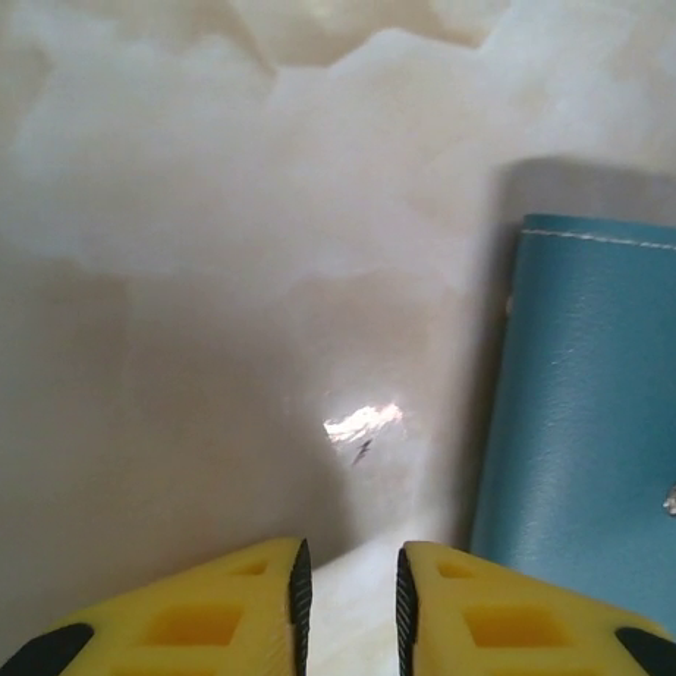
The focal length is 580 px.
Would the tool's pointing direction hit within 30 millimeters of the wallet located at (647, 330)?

No

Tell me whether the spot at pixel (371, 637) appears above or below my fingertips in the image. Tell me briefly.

In the image, the spot at pixel (371, 637) is below the fingertips.

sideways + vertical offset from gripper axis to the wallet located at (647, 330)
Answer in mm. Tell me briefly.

Go 51 millimeters right and 32 millimeters up.

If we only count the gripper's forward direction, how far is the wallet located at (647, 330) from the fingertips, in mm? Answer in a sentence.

The approach-axis offset between the TCP and the wallet located at (647, 330) is 24 millimeters.

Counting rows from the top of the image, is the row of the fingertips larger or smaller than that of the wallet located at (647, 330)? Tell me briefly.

The row number is larger for the fingertips.

